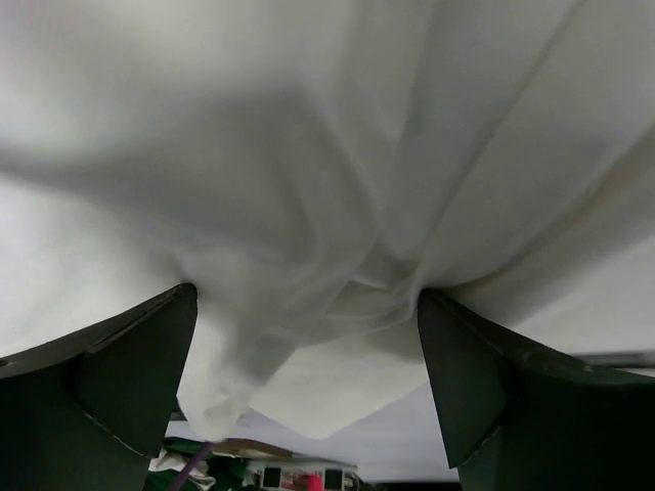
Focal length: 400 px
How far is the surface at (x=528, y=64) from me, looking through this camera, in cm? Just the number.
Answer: 7.8
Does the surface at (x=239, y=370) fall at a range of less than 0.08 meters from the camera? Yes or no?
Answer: No.
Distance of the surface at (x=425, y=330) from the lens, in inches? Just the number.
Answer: 5.4
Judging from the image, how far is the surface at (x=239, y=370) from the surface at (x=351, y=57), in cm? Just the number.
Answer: 16.0
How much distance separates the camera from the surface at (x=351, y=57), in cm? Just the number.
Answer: 7.9
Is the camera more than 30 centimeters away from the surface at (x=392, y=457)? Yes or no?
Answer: Yes.
